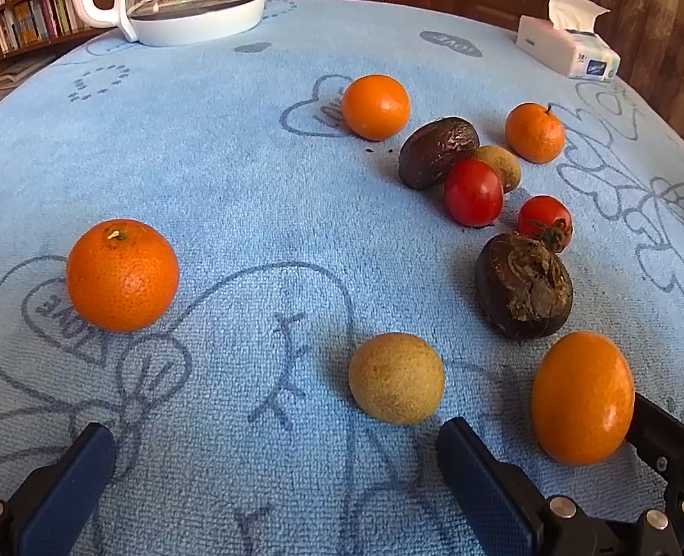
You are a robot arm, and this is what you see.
The depth gap between the mandarin @ 123,273 and the farther blue tablecloth @ 216,160 is 3.2 inches.
Between the point at 71,183 and the point at 152,453, the greater distance from the camera belongs to the point at 71,183.
As the crow flies, the blue tablecloth @ 216,160 to the mandarin @ 123,273 is 3.9 inches.
The range from the camera to the tan round fruit @ 397,379 is 4.0 inches.
When the point at 351,206 and the point at 490,486 are compared by distance to the camera, the closer is the point at 490,486.
In this image, the depth of the point at 363,209 is roughly 6.8 inches.
